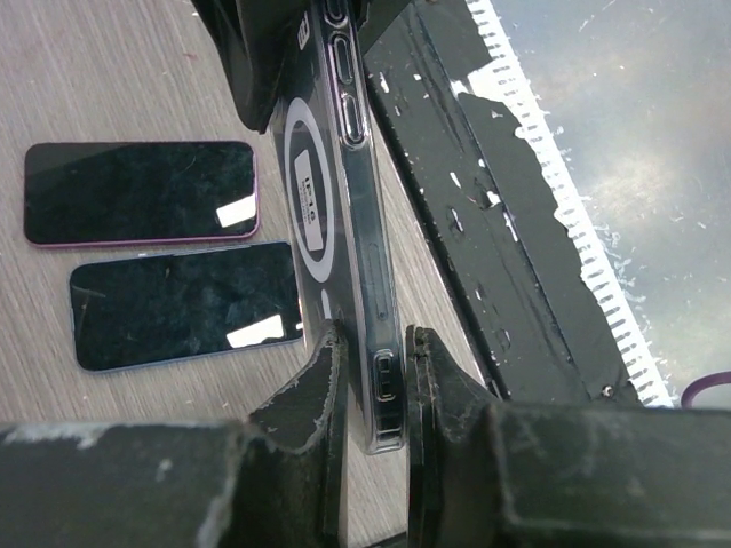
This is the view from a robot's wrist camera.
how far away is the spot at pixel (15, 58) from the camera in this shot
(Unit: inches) 13.8 inches
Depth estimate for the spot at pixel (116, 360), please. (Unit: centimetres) 32.2 centimetres
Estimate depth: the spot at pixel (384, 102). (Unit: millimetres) 388 millimetres
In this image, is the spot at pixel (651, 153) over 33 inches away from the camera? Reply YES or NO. NO
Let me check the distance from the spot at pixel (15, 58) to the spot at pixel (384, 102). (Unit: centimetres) 25.7 centimetres
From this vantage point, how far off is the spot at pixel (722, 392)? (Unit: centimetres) 39.1 centimetres
